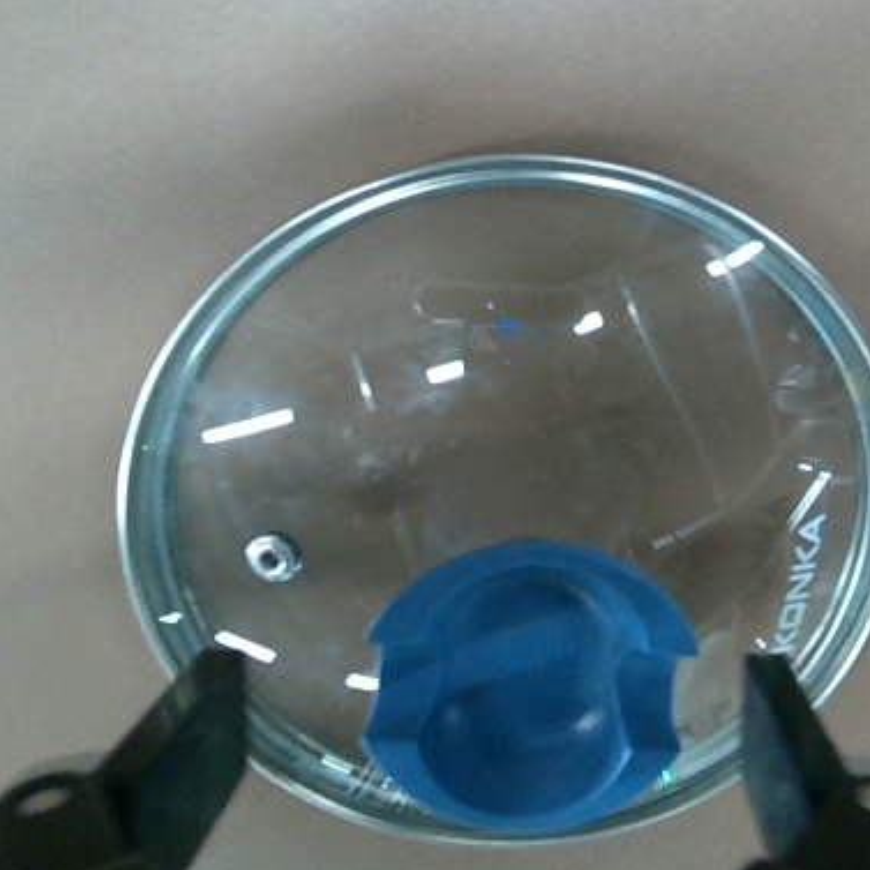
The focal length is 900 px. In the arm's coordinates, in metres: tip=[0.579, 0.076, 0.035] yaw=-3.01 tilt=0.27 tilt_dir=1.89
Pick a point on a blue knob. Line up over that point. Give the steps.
Blue knob: pixel (529, 651)
Going straight down, the gripper lands at: (498, 675)
Offset right in the image: about 0.007 m
Offset up in the image: about 0.013 m
Image right, in the arm's axes = (cos(yaw), sin(yaw)) = (cos(-3.01), sin(-3.01)) = (-0.991, -0.131)
Image up, in the arm's axes = (-sin(yaw), cos(yaw)) = (0.131, -0.991)
Move = offset right * image right + offset up * image up = 0.007 * (-0.991, -0.131) + 0.013 * (0.131, -0.991) = (-0.005, -0.014) m
Goal = tip + move = (0.579, 0.076) + (-0.005, -0.014) = (0.574, 0.062) m
Distance to move = sqrt((-0.005)^2 + (-0.014)^2) = 0.015 m
Lined up to begin with (within 0.02 m)? 0.015 < 0.02, so yes
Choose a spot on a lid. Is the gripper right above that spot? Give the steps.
Lid: pixel (478, 351)
Going straight down, the gripper lands at: (498, 675)
Offset right in the image: about -0.002 m
Offset up in the image: about 0.047 m
Image right, in the arm's axes = (cos(yaw), sin(yaw)) = (cos(-3.01), sin(-3.01)) = (-0.991, -0.131)
Image up, in the arm's axes = (-sin(yaw), cos(yaw)) = (0.131, -0.991)
Move = offset right * image right + offset up * image up = -0.002 * (-0.991, -0.131) + 0.047 * (0.131, -0.991) = (0.008, -0.046) m
Goal = tip + move = (0.579, 0.076) + (0.008, -0.046) = (0.587, 0.030) m
Distance to move = sqrt(0.008^2 + (-0.046)^2) = 0.047 m
Lined up (within 0.02 m)? 0.047 >= 0.02, so no
